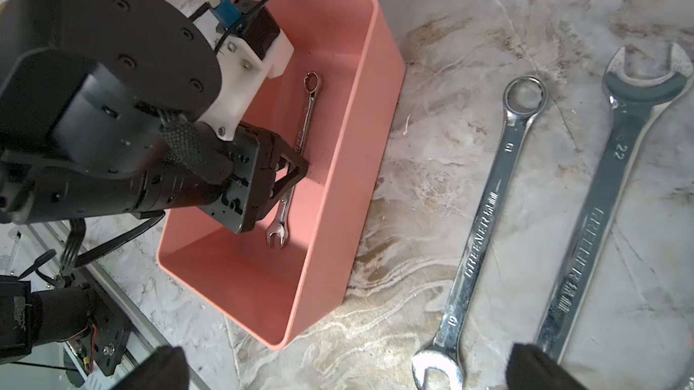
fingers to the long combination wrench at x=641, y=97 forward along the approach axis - 14.7 centimetres.
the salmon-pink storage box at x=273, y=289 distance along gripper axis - 17.1 centimetres.
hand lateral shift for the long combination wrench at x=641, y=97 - Right by 18.1 centimetres.
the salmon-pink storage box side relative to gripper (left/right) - Left.
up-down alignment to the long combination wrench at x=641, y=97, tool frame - Up by 3.0 centimetres.
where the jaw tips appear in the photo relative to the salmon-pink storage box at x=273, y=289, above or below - Below.
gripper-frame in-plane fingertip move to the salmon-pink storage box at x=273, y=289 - Left by 7.2 centimetres; down by 14.5 centimetres.
